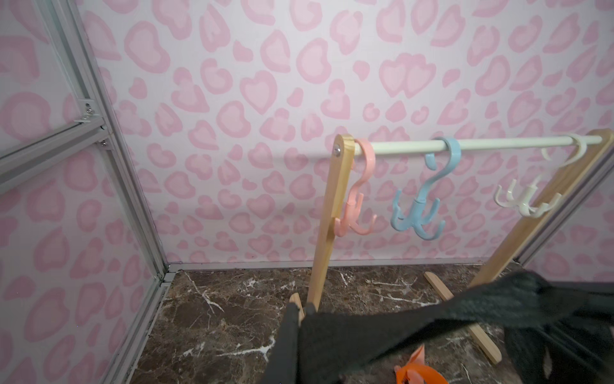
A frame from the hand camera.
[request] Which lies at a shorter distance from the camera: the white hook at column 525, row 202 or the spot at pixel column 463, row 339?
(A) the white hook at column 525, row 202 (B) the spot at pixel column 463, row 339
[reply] (A)
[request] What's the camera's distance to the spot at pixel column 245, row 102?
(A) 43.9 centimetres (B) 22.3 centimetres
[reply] (A)
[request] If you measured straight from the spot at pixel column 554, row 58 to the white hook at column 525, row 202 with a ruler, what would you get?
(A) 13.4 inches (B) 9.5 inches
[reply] (A)
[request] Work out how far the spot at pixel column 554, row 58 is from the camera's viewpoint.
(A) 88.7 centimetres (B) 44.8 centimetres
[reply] (B)
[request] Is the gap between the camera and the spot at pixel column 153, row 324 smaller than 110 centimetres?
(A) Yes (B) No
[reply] (A)
